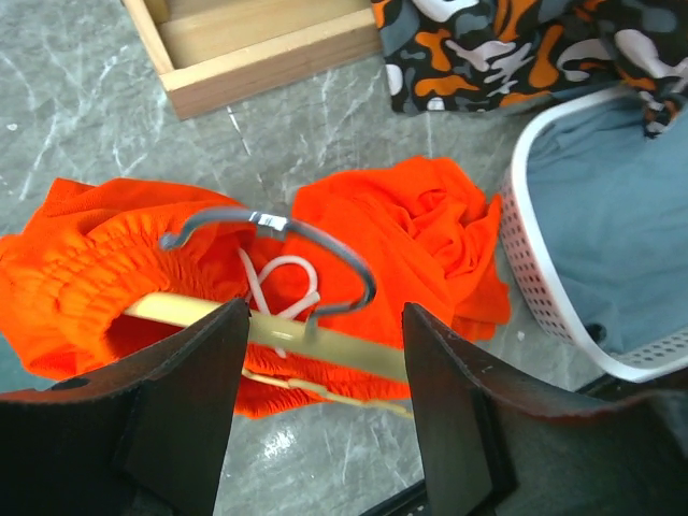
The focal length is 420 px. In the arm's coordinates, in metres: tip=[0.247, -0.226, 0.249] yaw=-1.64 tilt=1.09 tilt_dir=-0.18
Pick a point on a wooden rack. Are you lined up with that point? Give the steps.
Wooden rack: pixel (259, 48)
Spot straight below the gripper: (284, 331)
Error right in the picture ≈ -0.034 m
Error up in the picture ≈ 0.233 m
Picture right, in the arm's axes = (cos(yaw), sin(yaw)) = (cos(-1.64), sin(-1.64)) = (-0.069, -0.998)
Picture up, in the arm's axes = (-sin(yaw), cos(yaw)) = (0.998, -0.069)
Move = error right · picture right + error up · picture up = -0.034 · (-0.069, -0.998) + 0.233 · (0.998, -0.069) = (0.235, 0.018) m
Goal = tip + move = (0.247, -0.226) + (0.235, 0.018) = (0.482, -0.208) m
Length of the move = √(0.235² + 0.018²) = 0.236 m
Lined up (within 0.02 m)? 0.236 ≥ 0.02, so no
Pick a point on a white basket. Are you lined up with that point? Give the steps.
White basket: pixel (515, 253)
Spot straight below the gripper: (284, 331)
Error right in the picture ≈ 0.203 m
Error up in the picture ≈ 0.073 m
Picture right, in the arm's axes = (cos(yaw), sin(yaw)) = (cos(-1.64), sin(-1.64)) = (-0.069, -0.998)
Picture up, in the arm's axes = (-sin(yaw), cos(yaw)) = (0.998, -0.069)
Move = error right · picture right + error up · picture up = 0.203 · (-0.069, -0.998) + 0.073 · (0.998, -0.069) = (0.059, -0.208) m
Goal = tip + move = (0.247, -0.226) + (0.059, -0.208) = (0.306, -0.434) m
Length of the move = √(0.059² + (-0.208)²) = 0.216 m
Lined up (within 0.02 m)? 0.216 ≥ 0.02, so no
